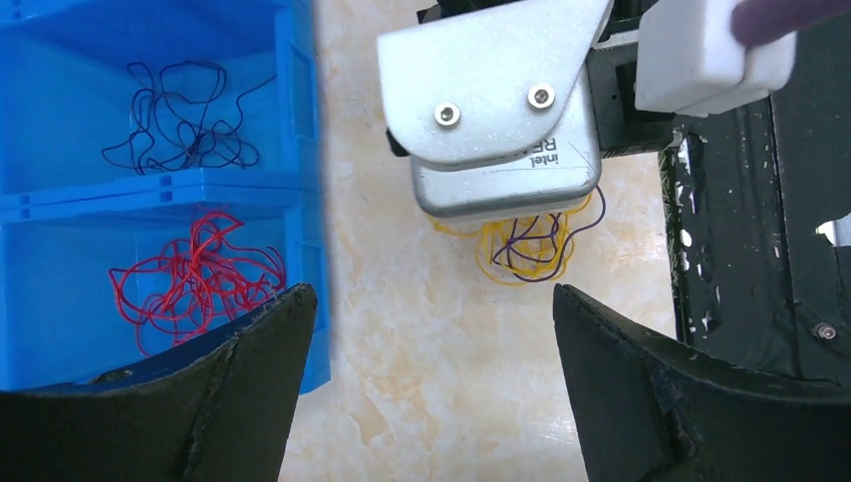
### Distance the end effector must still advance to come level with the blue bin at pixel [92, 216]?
13.7 cm

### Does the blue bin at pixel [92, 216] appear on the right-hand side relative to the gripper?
no

